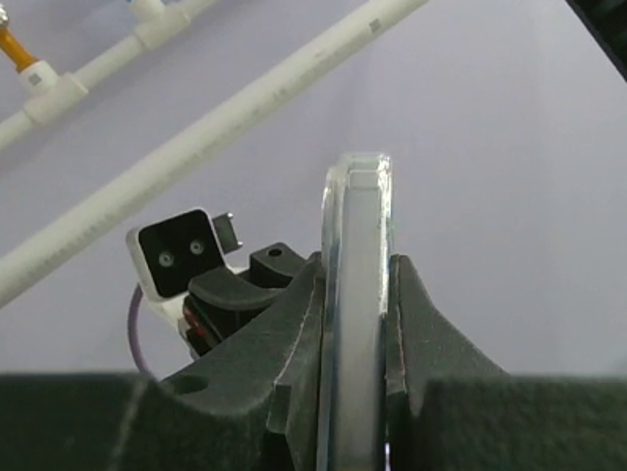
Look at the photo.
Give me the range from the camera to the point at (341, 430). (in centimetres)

Roughly 10.5 centimetres from the viewpoint.

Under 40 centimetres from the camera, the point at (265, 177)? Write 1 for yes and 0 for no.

0

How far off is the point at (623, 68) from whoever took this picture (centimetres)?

It's about 266.9 centimetres away.

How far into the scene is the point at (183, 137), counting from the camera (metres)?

Close to 0.402 metres.

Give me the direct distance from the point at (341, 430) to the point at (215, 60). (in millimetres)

My estimate is 770 millimetres.

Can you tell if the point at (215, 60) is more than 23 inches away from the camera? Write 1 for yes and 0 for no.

1

